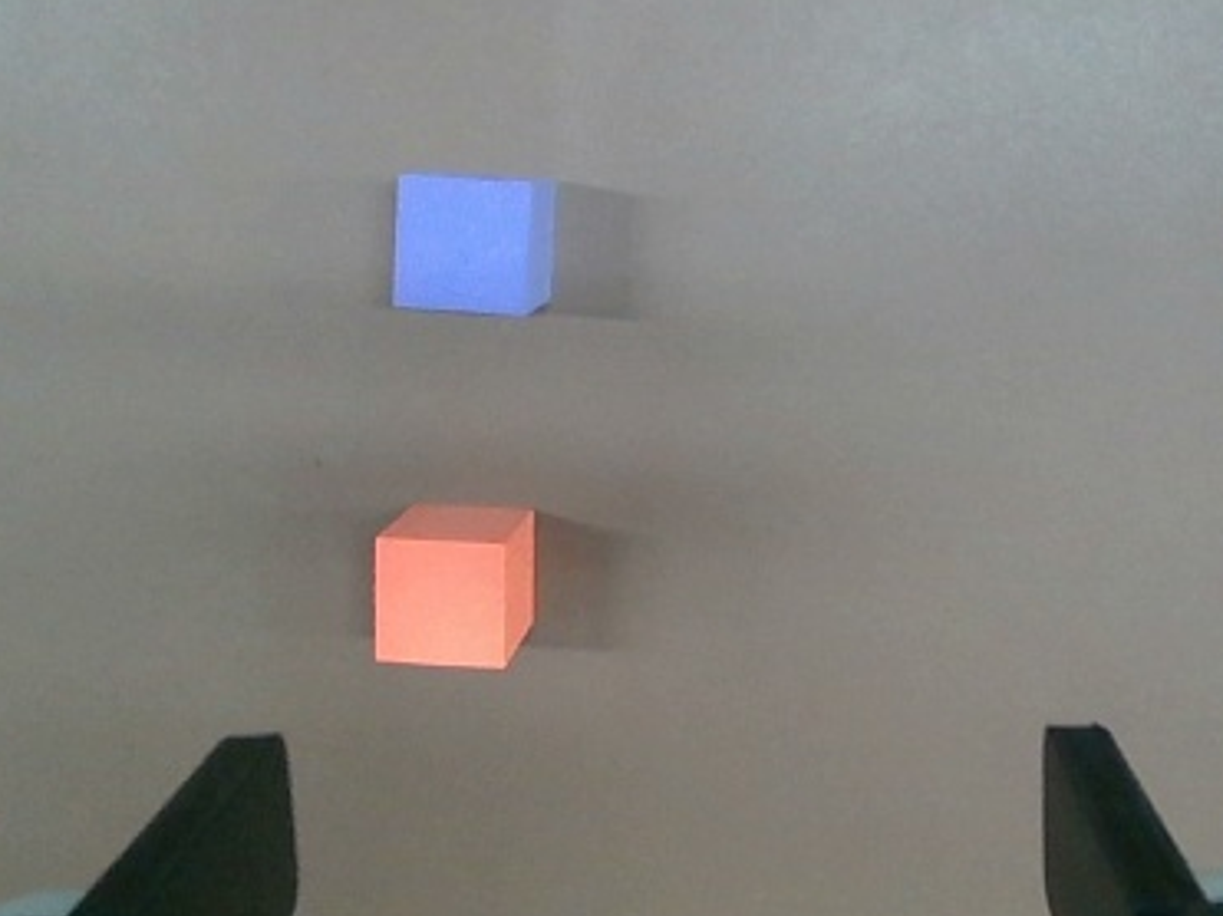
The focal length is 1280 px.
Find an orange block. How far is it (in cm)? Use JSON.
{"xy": [456, 565], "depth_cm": 58.6}
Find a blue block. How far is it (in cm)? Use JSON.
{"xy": [469, 235], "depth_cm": 56.6}
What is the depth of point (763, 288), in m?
0.622
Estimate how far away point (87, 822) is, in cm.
67.7
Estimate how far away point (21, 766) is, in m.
0.676
